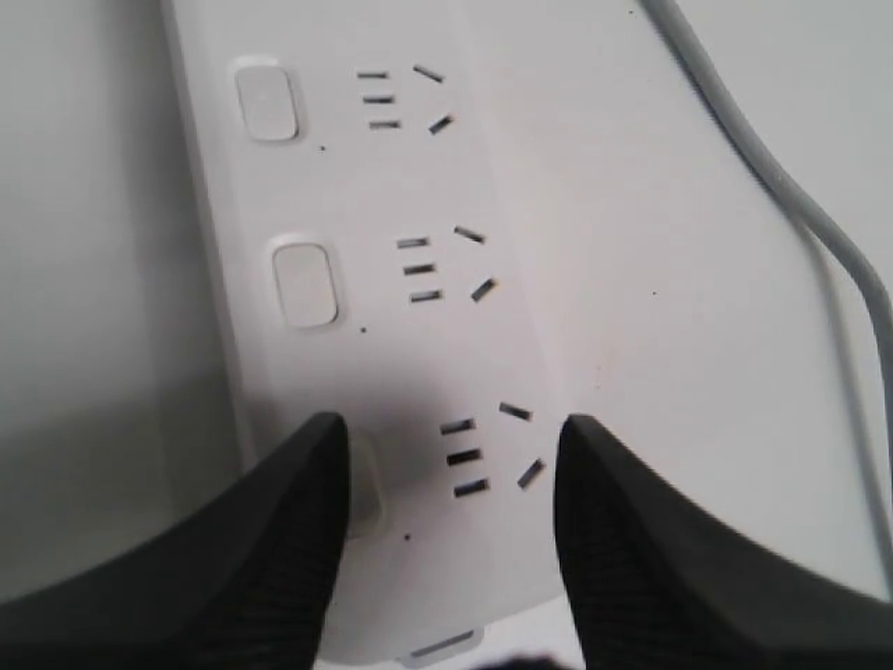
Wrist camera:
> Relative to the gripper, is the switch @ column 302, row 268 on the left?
yes
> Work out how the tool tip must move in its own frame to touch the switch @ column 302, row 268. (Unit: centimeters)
left: 3.2 centimeters, then up: 2.9 centimeters, then forward: 4.1 centimeters
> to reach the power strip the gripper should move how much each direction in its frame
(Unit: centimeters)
left: 1.7 centimeters, then up: 2.1 centimeters, then forward: 4.1 centimeters
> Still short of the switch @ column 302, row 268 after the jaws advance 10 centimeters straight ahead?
no
